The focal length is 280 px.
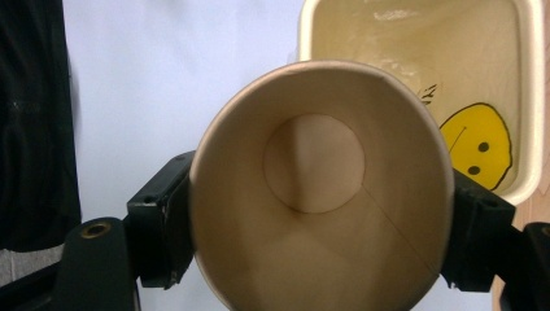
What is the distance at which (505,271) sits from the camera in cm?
6.5

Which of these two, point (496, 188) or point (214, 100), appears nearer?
point (496, 188)

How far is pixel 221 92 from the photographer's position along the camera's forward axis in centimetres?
33.4

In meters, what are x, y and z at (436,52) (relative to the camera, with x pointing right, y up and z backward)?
(0.154, 0.098, -0.266)

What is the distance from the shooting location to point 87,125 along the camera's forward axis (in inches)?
13.25

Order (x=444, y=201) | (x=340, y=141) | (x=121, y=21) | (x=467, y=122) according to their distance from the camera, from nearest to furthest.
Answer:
(x=444, y=201) < (x=340, y=141) < (x=467, y=122) < (x=121, y=21)

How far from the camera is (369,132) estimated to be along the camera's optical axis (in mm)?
100

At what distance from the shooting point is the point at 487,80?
22.3cm

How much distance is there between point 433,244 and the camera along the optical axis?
0.073 meters

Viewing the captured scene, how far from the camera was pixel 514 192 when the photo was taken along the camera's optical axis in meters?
0.187

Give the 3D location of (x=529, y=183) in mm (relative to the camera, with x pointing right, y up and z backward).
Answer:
(169, -19, -185)

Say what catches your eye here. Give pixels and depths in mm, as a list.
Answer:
- paper cup (321,188): 145 mm

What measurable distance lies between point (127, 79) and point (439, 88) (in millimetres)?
341

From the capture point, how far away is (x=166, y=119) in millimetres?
337

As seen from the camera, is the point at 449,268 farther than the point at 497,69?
No

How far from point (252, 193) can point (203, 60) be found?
26.5cm

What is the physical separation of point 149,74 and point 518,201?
0.366 metres

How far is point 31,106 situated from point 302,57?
0.292 meters
